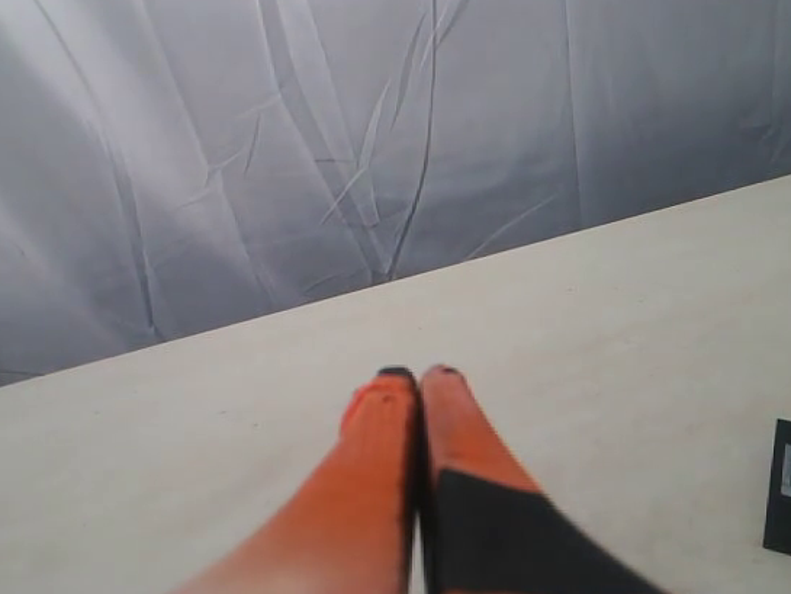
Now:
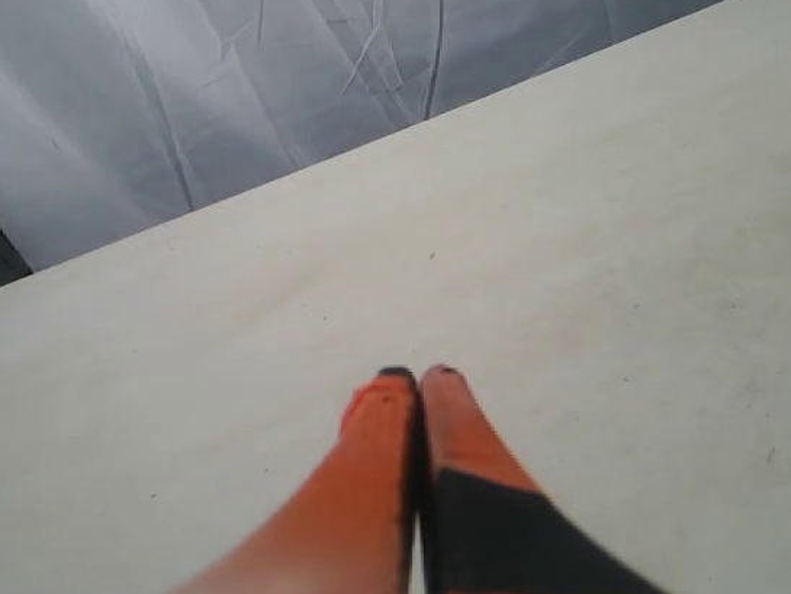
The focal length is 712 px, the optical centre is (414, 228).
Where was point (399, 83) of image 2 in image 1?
[376, 221]
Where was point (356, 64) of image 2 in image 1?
[337, 200]
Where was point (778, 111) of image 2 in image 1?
[733, 354]
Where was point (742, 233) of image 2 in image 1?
[698, 502]
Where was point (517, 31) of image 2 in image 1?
[494, 188]
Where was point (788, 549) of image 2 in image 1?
out of view
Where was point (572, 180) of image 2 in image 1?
[542, 394]
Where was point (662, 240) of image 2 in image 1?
[625, 494]
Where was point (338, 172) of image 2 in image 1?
[311, 325]
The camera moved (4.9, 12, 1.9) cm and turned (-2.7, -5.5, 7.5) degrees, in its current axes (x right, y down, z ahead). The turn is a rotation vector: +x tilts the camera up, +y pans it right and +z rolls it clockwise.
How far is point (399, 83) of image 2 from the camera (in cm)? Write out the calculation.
Same point in image 1: (376, 221)
Lens distortion: small
With the camera's turn undone = (376, 221) rotated by (2.7, 5.5, -7.5) degrees = (441, 188)
Shift in y = 188 − 83 = 105 px
Pixels from centre = 188 − 228 = -40 px
Depth = (focal length × move down − pixels from centre × move ahead) ÷ shift = (712 × 12 − (-40) × 1.9) ÷ 105 = (8544 − (-76)) ÷ 105 = 8620 ÷ 105 = 82.1 cm
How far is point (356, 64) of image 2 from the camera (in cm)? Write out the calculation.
Same point in image 1: (337, 200)
Lens distortion: small
With the camera's turn undone = (337, 200) rotated by (2.7, 5.5, -7.5) degrees = (400, 172)
Shift in y = 172 − 64 = 108 px
Pixels from centre = 172 − 228 = -56 px
Depth = (focal length × move down − pixels from centre × move ahead) ÷ shift = (712 × 12 − (-56) × 1.9) ÷ 108 = (8544 − (-106.4)) ÷ 108 = 8650.4 ÷ 108 = 80.1 cm
